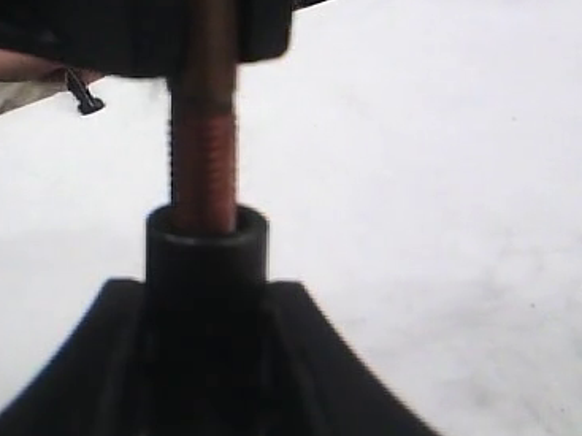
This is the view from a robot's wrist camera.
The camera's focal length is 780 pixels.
Q: I'd like the distance from the camera to the sleeve located at (205,317). Give it in m. Format: JSON
A: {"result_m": 0.107}
Q: What's the length of the vector from point (578,83) to the sleeve located at (205,317) (m)? Format: JSON
A: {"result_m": 0.506}
Q: From the camera, how far is point (211,84) (m)? Format: JSON
A: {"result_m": 0.101}
Q: What depth would a depth sensor at the camera report for point (319,368) (m)? Format: JSON
A: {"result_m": 0.094}
Q: Between point (276,0) and point (547,70), what's the distance (m)? Format: JSON
A: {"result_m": 0.512}
Q: How far does point (43,340) sit from point (319,368) (m)? Format: JSON
A: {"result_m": 0.392}
Q: Compute the depth of point (578,83) in camera coordinates. Give it in m. Format: JSON
A: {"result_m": 0.555}
